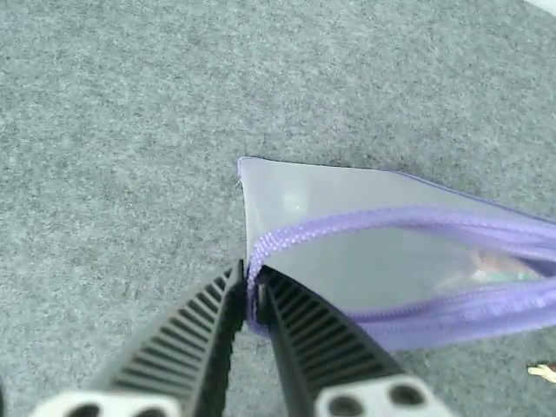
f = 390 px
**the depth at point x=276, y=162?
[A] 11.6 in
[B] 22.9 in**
A

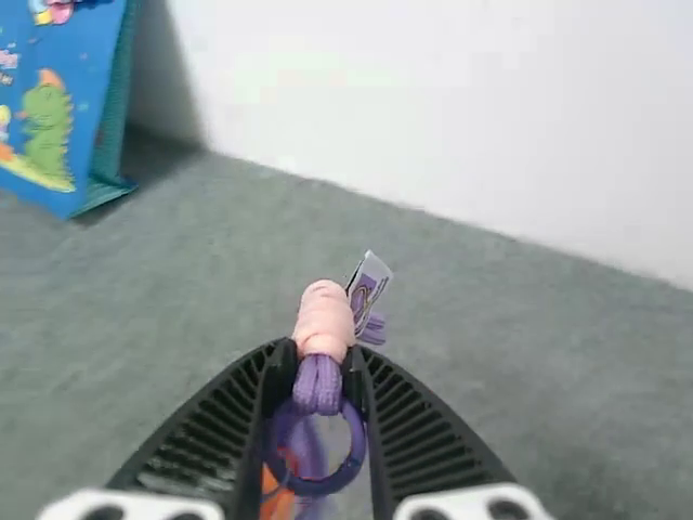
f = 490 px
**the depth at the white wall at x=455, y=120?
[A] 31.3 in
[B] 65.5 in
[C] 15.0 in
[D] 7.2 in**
C

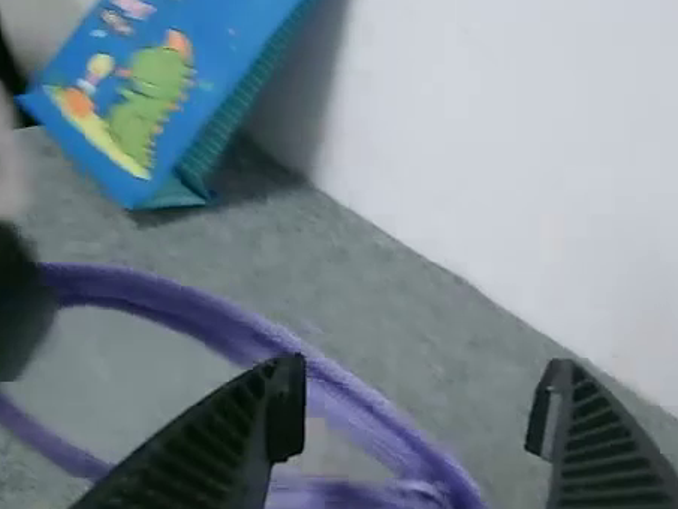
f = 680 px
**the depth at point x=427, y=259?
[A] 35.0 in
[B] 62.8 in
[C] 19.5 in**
C

